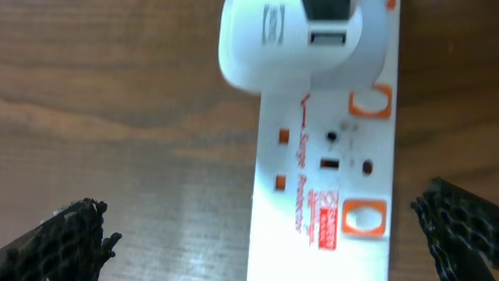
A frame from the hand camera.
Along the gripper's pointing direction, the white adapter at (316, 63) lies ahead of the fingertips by 47 mm.
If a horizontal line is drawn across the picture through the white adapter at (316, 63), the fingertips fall below it.
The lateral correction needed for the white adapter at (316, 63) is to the right.
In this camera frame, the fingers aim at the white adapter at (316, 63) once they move up.
